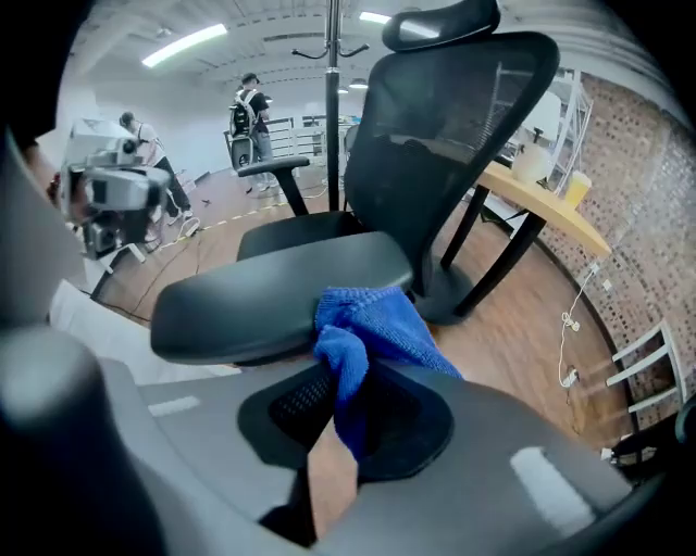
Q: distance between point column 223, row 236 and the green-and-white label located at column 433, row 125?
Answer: not in this picture
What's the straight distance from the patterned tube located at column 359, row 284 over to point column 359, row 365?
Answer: can't see any patterned tube
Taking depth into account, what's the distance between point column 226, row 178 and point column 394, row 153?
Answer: 3758 mm
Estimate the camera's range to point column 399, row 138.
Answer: 305 mm
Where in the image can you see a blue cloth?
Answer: column 370, row 326
